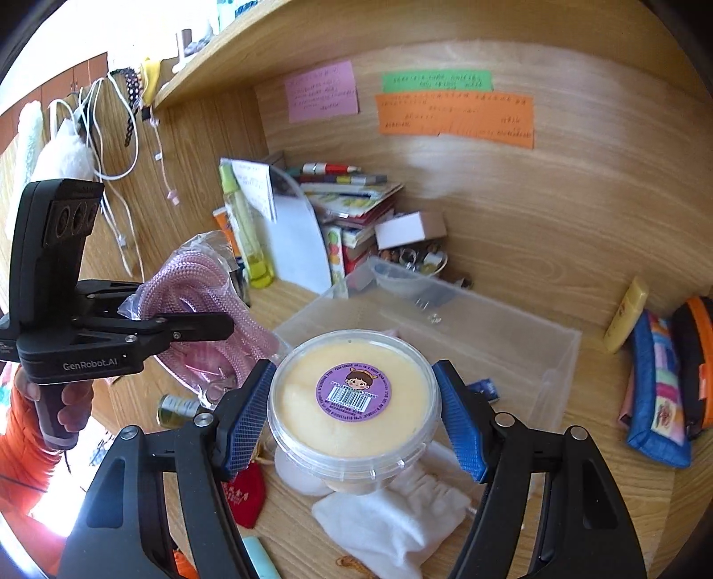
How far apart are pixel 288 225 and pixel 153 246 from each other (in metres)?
0.24

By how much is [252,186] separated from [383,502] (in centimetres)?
35.9

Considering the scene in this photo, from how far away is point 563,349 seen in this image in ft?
0.67

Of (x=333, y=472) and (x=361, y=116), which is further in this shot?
(x=361, y=116)

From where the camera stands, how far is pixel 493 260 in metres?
0.34

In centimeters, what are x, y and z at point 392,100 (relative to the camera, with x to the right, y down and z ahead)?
(5.3, -25.8, 29.4)

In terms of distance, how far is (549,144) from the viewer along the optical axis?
21.1cm

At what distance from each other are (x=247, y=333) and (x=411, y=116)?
0.32 meters

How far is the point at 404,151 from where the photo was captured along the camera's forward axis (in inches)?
13.20

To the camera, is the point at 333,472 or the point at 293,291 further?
the point at 293,291

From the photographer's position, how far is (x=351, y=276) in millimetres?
319

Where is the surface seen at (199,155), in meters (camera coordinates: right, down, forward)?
(-0.261, -0.241, 0.375)

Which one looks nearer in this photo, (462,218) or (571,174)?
(571,174)

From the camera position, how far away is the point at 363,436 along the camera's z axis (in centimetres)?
8.1

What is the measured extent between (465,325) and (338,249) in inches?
7.31

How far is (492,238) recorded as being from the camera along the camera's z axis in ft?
1.08

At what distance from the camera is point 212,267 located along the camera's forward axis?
0.15 m

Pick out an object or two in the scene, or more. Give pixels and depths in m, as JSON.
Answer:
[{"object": "white cloth", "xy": [401, 517], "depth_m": 0.135}]
